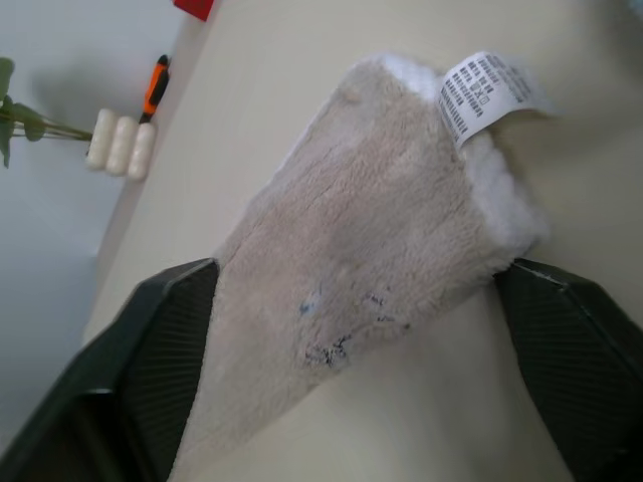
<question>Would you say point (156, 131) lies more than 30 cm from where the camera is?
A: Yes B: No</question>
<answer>A</answer>
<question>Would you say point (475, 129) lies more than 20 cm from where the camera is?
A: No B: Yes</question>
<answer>A</answer>
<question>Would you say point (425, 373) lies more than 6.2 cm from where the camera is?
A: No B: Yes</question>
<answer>B</answer>
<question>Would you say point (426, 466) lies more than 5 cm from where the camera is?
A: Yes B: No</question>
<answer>A</answer>
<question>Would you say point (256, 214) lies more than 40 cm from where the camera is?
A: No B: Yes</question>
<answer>A</answer>
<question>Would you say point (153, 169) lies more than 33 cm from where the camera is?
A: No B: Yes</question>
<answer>B</answer>
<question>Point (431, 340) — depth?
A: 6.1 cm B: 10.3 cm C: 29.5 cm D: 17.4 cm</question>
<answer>B</answer>
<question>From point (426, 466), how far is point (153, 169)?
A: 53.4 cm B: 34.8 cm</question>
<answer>A</answer>
